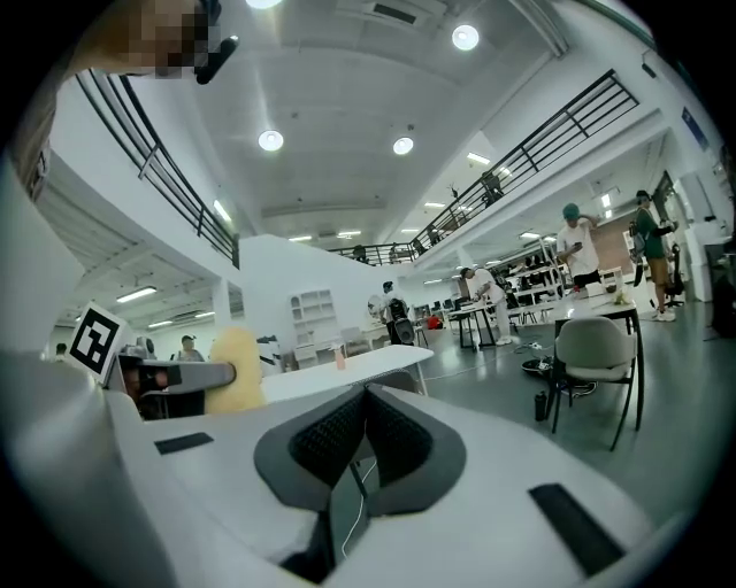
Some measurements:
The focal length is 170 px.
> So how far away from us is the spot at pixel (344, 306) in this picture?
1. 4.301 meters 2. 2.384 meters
1. 4.301 meters
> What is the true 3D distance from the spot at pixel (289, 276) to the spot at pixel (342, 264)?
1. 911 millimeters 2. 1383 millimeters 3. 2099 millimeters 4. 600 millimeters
2. 1383 millimeters
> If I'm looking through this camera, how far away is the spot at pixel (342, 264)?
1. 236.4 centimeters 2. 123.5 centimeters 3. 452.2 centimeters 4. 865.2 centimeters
3. 452.2 centimeters
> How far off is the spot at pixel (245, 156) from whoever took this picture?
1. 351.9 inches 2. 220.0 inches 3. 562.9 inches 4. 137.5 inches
4. 137.5 inches
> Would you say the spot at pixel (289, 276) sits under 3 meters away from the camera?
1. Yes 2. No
2. No
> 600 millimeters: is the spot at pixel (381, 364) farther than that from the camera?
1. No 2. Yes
2. Yes
